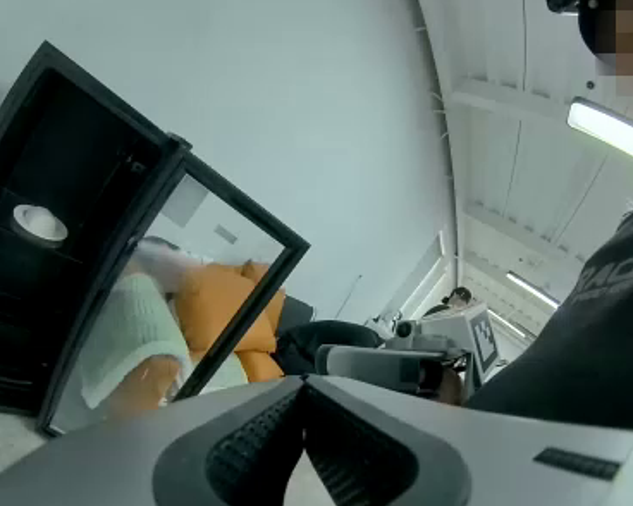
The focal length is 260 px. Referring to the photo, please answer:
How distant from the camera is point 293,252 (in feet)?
2.10

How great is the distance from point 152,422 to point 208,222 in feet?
1.74

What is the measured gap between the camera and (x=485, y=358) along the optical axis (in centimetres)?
22.3

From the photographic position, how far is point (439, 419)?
0.07m

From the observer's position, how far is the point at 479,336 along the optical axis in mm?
225

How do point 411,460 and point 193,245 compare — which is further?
point 193,245

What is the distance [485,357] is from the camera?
0.22 meters

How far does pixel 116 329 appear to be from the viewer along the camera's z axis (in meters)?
0.58

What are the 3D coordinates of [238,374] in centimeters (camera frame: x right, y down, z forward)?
(-28.9, 46.0, 90.0)

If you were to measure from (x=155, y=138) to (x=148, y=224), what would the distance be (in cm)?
17.6

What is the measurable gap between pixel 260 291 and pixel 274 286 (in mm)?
37

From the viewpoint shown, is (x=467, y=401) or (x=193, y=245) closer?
(x=467, y=401)

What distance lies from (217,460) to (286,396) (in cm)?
3.7

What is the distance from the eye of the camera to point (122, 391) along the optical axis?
0.57 meters

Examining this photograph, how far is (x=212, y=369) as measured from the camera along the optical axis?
615 millimetres

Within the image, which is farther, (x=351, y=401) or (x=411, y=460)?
(x=351, y=401)

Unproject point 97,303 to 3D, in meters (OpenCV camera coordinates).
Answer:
(-0.466, 0.113, 0.443)
